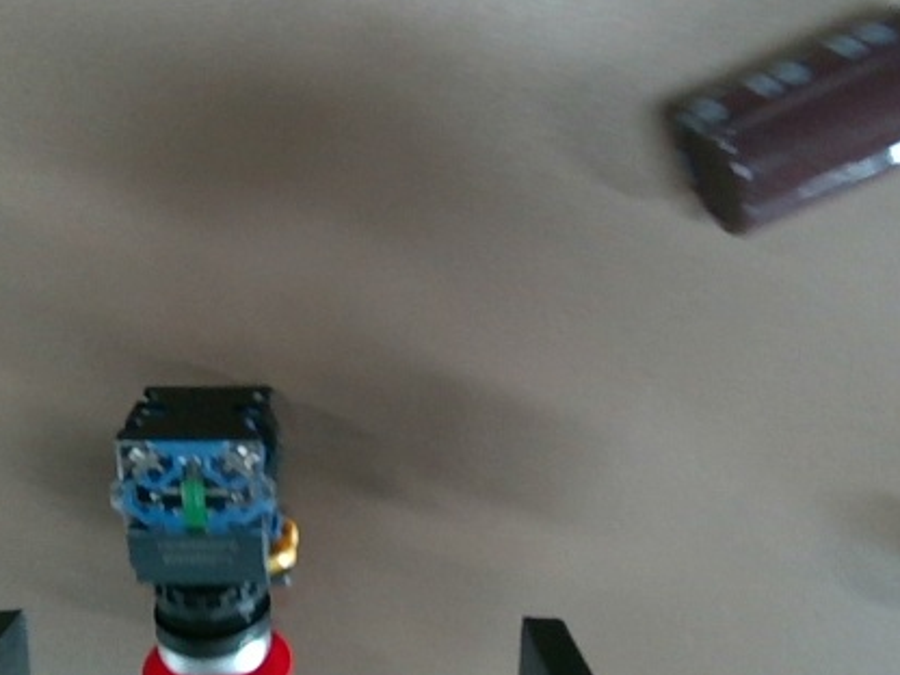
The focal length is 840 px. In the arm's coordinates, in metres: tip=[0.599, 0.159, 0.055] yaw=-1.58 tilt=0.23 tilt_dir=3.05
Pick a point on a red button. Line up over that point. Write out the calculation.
Red button: pixel (202, 554)
Where the gripper would land: (297, 480)
Error right in the picture ≈ -0.021 m
Error up in the picture ≈ -0.004 m
Picture right, in the arm's axes = (cos(yaw), sin(yaw)) = (cos(-1.58), sin(-1.58)) = (-0.009, -1.000)
Picture up, in the arm's axes = (-sin(yaw), cos(yaw)) = (1.000, -0.009)
Move = error right × picture right + error up × picture up = -0.021 × (-0.009, -1.000) + (-0.004) × (1.000, -0.009) = (-0.004, 0.021) m
Goal = tip + move = (0.599, 0.159) + (-0.004, 0.021) = (0.595, 0.180) m
Distance to move = √((-0.004)² + 0.021²) = 0.021 m
Lined up before moving (within 0.02 m)? 0.021 ≥ 0.02, so no
